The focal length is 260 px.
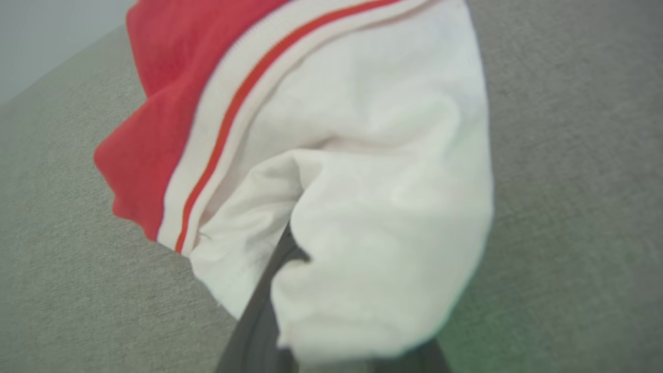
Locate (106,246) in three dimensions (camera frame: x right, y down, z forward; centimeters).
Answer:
(-11.6, 3.3, 12.6)

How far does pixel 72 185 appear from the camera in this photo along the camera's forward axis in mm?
141

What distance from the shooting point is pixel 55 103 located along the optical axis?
6.77 inches

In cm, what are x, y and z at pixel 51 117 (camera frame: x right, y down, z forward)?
(-19.6, -4.7, 16.7)

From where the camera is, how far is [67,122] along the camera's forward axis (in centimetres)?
16.0

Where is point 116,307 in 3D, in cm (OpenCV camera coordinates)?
(-10.0, 5.9, 11.4)

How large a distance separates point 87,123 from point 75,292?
4.13 inches

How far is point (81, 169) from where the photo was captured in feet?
0.472

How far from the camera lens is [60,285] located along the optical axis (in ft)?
0.399

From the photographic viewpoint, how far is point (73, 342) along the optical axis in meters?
0.113

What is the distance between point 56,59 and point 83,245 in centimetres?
18.5

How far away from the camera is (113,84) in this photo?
0.541 feet

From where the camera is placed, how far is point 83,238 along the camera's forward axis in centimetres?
12.9

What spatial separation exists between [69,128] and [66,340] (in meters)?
0.129

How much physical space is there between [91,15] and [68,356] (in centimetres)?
28.3

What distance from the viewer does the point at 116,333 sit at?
0.110 m
